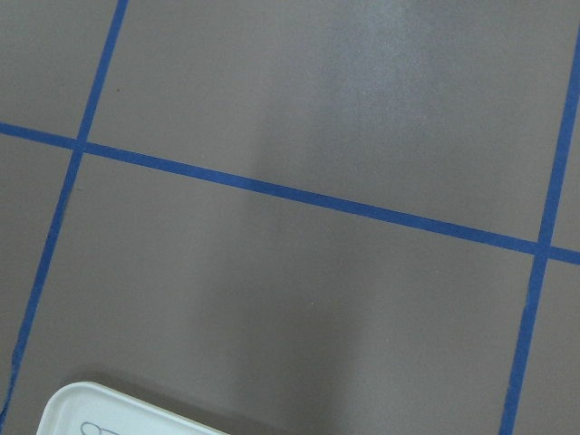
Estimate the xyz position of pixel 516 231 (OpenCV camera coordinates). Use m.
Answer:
(0.181, 0.012, 0.335)

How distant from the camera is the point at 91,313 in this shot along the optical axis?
364 mm

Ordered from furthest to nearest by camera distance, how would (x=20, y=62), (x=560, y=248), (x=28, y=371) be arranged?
(x=20, y=62)
(x=28, y=371)
(x=560, y=248)

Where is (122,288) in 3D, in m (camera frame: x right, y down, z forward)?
(-0.146, 0.063, 0.363)

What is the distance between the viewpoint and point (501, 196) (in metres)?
0.338

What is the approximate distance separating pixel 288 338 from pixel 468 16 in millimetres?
311

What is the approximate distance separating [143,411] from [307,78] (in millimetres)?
315

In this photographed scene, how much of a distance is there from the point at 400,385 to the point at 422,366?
2.4 centimetres

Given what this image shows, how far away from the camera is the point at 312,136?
359mm

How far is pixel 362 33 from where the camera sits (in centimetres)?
36.3

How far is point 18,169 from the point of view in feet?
1.259

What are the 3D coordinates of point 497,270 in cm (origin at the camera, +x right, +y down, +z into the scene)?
(16.6, 4.4, 33.3)

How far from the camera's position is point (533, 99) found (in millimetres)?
343

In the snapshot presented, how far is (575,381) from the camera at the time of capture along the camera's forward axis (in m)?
0.320

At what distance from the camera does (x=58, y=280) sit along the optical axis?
0.370 meters

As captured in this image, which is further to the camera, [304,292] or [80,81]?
[80,81]

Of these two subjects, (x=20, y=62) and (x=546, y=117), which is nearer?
(x=546, y=117)

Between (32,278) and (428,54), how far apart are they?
1.307 feet

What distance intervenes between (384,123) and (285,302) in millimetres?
172

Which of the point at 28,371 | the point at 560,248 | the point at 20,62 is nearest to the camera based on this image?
the point at 560,248

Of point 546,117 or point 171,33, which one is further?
point 171,33

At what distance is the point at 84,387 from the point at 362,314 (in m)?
0.242

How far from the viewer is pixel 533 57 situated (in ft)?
1.135
